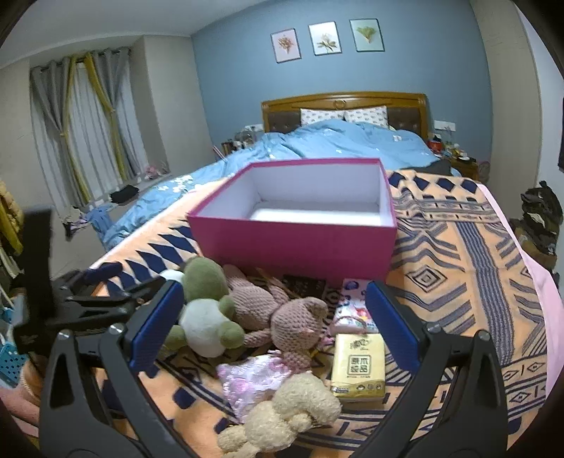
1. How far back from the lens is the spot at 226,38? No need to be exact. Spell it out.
One hundred ninety-nine centimetres
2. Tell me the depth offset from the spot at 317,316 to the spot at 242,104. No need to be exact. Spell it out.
Two hundred twenty-three centimetres
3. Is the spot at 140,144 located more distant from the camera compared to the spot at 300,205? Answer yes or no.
Yes
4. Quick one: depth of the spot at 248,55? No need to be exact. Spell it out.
Two hundred three centimetres
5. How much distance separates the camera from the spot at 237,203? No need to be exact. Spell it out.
Forty-six centimetres
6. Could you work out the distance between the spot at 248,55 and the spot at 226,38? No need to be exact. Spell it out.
Forty-six centimetres
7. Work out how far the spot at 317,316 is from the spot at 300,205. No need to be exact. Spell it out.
Thirty-two centimetres
